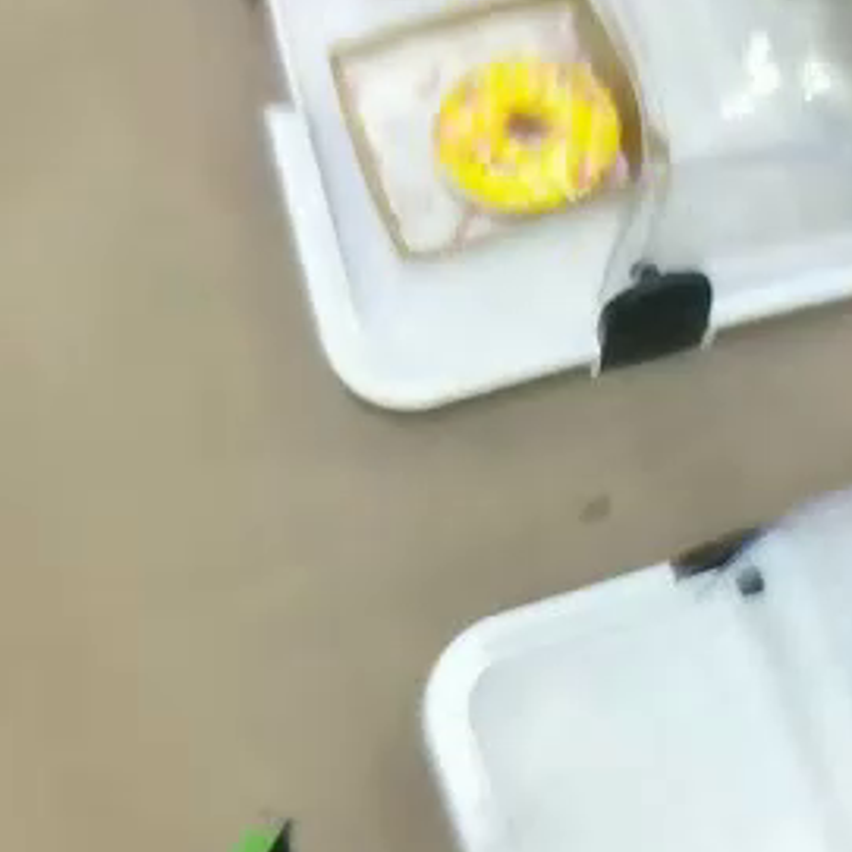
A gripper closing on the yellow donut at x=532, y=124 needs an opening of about ninety-three millimetres.
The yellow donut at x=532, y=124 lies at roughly five hundred forty-six millimetres from the camera.
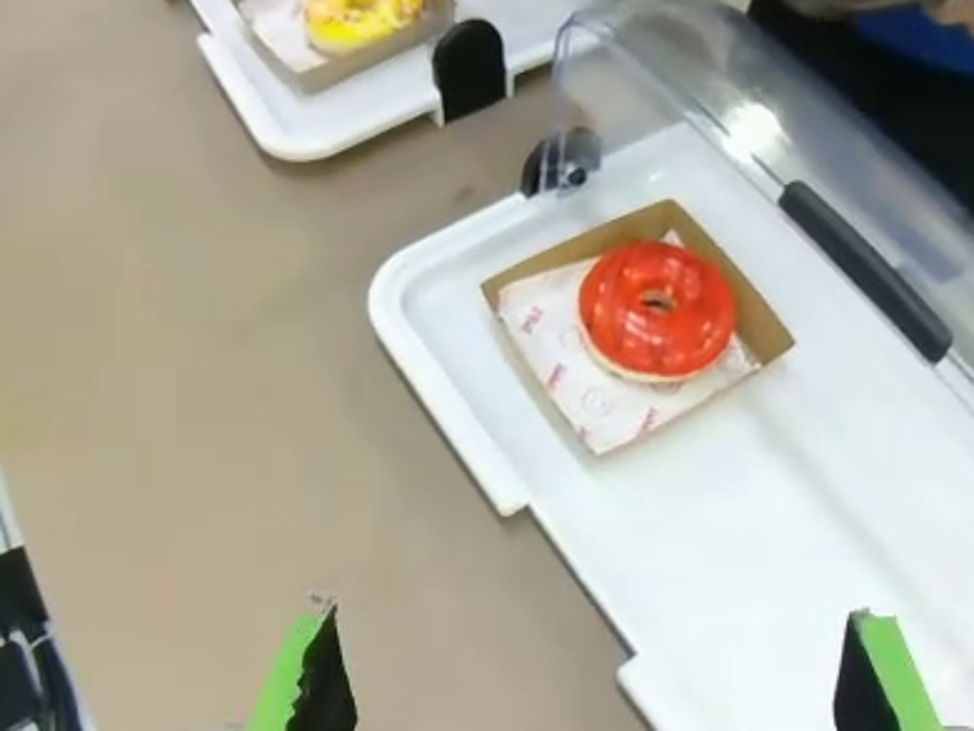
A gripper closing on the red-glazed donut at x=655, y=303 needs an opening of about ninety-one millimetres.
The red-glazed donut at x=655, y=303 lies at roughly five hundred twenty-four millimetres from the camera.
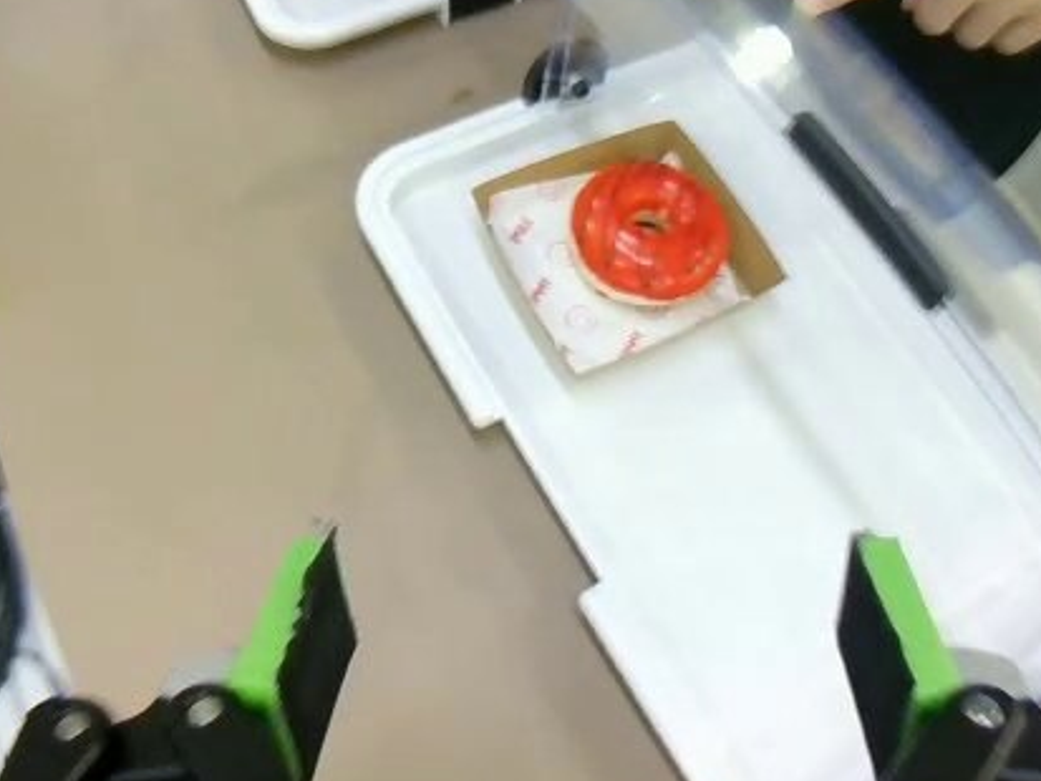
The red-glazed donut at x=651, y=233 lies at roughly five hundred sixteen millimetres from the camera.
